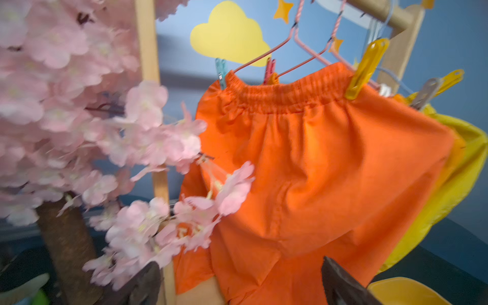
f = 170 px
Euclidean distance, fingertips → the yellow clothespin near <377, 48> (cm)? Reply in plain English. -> Around 22.5 centimetres, I'd say.
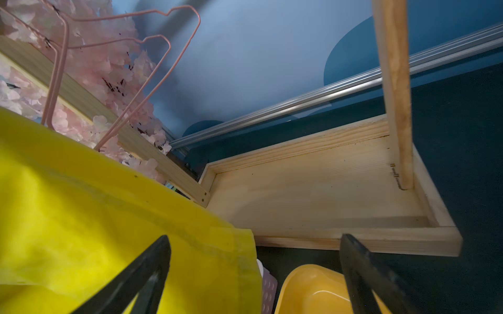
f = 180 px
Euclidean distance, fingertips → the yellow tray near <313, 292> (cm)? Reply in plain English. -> Around 27.6 centimetres, I'd say.
